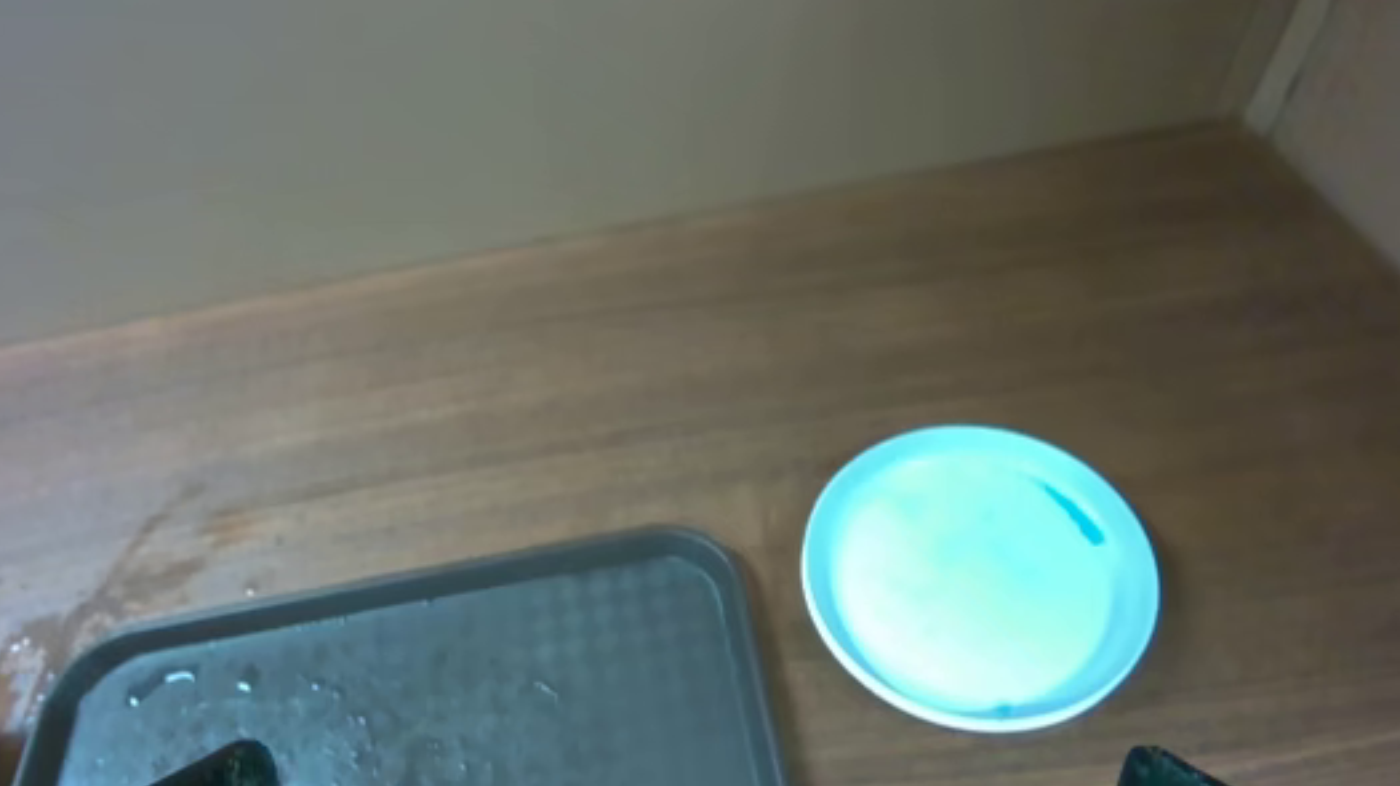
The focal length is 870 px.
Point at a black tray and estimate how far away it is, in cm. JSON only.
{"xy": [505, 707], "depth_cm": 47.4}
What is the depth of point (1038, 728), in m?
0.440
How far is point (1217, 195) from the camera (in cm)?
67.7
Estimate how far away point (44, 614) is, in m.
0.544
